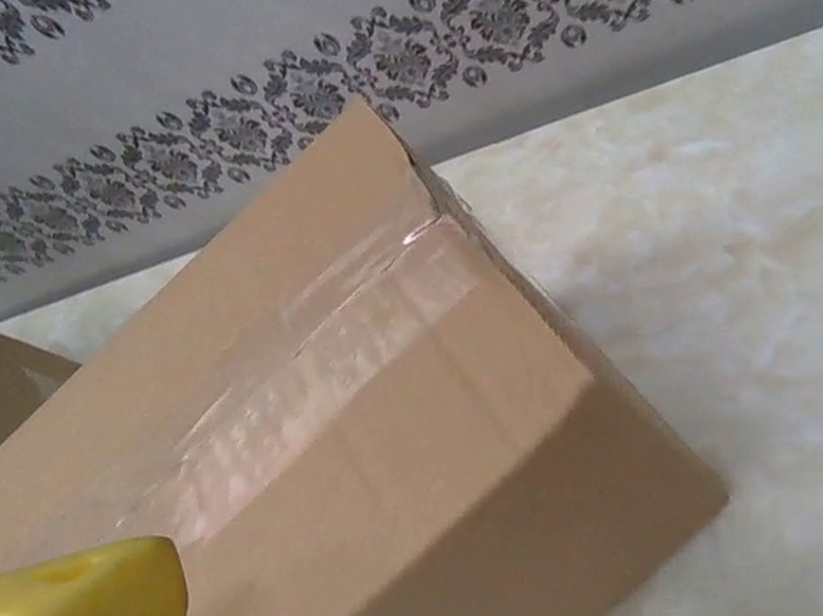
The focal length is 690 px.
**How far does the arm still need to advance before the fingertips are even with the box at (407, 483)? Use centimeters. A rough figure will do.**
approx. 5 cm

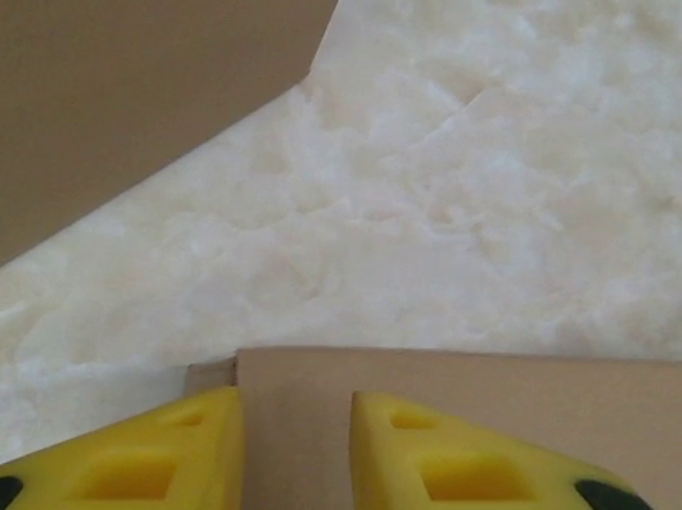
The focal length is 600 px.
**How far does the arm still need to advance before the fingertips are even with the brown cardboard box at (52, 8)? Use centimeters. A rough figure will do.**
approx. 9 cm

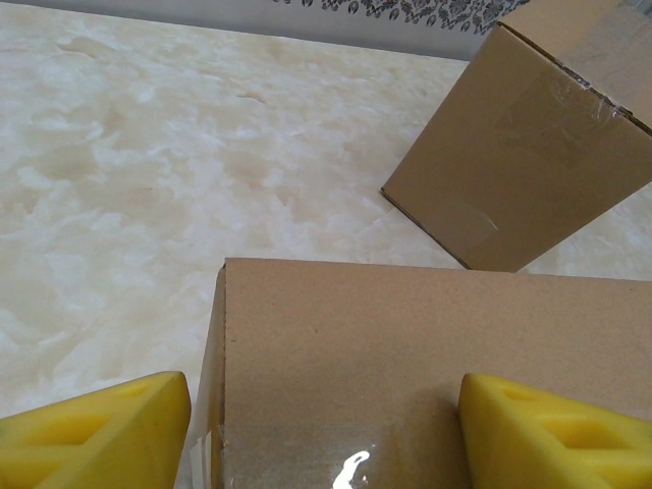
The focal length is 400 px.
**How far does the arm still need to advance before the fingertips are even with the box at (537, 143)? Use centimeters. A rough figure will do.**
approx. 20 cm

